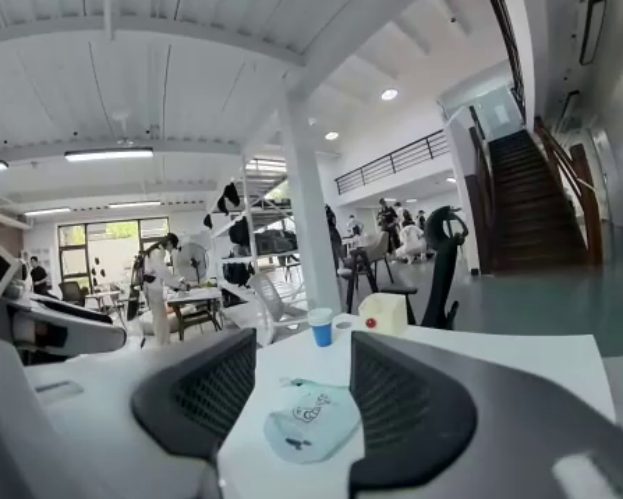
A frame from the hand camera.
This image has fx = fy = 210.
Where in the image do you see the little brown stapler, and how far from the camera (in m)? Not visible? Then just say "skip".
skip
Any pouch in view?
yes
